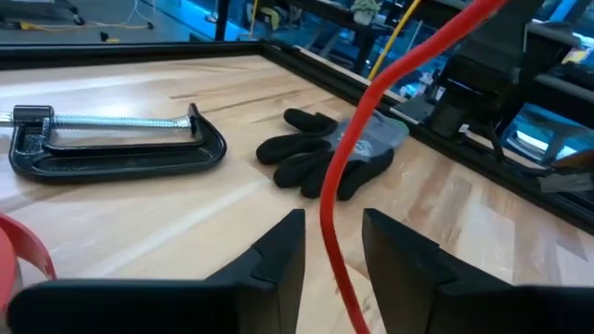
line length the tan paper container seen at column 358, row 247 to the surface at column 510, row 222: tan paper container not visible
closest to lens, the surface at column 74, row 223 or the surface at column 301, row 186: the surface at column 74, row 223
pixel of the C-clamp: column 116, row 149
